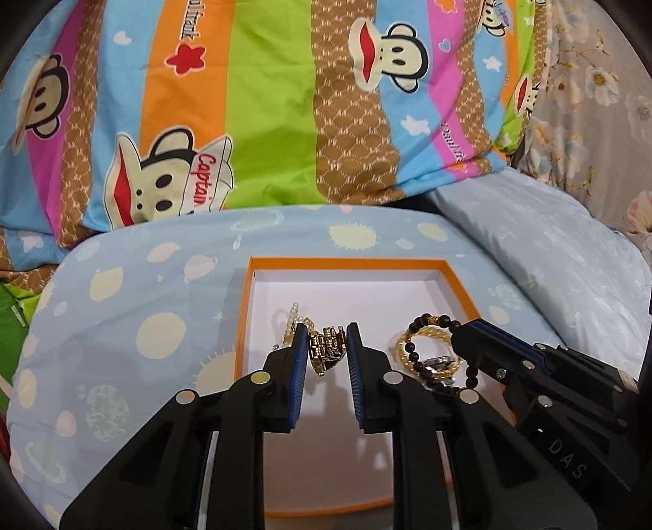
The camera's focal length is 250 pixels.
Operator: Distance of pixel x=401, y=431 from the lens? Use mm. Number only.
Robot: 55
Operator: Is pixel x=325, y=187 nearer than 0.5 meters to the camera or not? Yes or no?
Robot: yes
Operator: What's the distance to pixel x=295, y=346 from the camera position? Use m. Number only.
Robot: 0.101
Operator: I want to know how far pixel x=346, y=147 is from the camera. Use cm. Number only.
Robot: 39.3
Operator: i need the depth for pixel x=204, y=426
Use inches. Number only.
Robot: 2.4
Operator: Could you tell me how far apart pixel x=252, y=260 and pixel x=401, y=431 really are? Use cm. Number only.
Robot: 19.9
